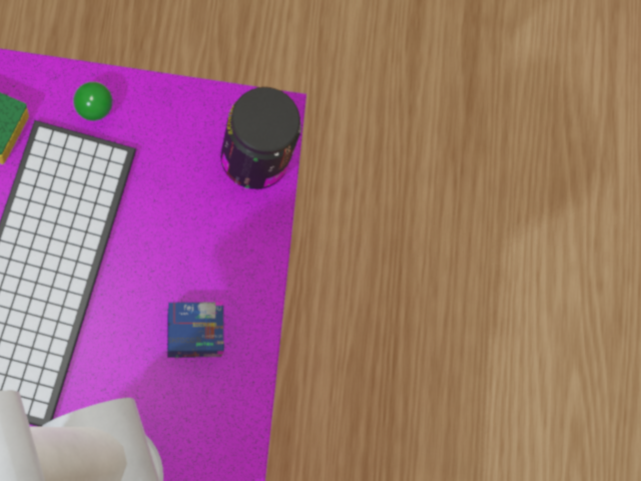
The ball at pixel (92, 101) vs pixel (491, 232): is the first one nearer the camera?
[A] No [B] Yes
[B] Yes
How far is it from the jar at pixel (260, 137) over to the ball at pixel (92, 101)?
[A] 0.23 m [B] 0.12 m [C] 0.06 m
[A] 0.23 m
Next: depth of pixel (606, 125) minus depth of pixel (16, 250).
[A] 0.70 m [B] 1.00 m
[B] 1.00 m
Checking: how far is the jar at pixel (260, 137) from my camera right now?
[A] 1.98 m [B] 1.34 m
[B] 1.34 m
which one is more distant pixel (304, 10) or pixel (48, 360)
[A] pixel (304, 10) [B] pixel (48, 360)
[A] pixel (304, 10)
Is pixel (107, 229) at a shallower depth than pixel (423, 191)?
[A] No [B] Yes
[B] Yes
How long would a straight line from pixel (606, 125) to pixel (491, 232) be?
[A] 0.35 m [B] 0.21 m [C] 0.57 m
[A] 0.35 m
